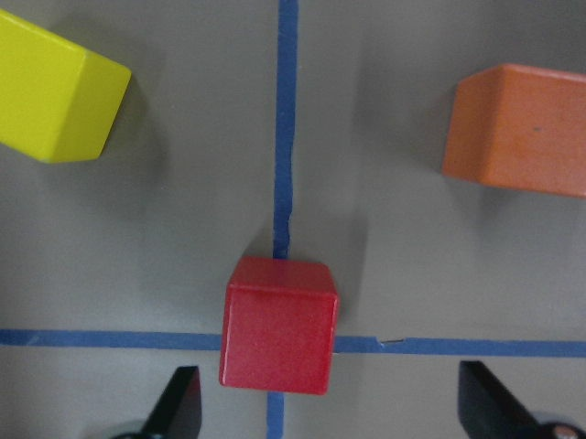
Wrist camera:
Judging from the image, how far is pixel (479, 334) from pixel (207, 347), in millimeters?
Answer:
Straight line: 154 mm.
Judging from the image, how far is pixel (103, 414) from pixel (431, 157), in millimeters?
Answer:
Straight line: 237 mm.
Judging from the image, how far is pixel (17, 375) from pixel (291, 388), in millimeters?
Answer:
Straight line: 170 mm.
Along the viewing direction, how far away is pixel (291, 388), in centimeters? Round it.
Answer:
Approximately 19 cm.
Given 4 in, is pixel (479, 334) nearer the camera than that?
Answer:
Nope.
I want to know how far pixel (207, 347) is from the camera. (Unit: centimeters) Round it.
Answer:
Roughly 24 cm.
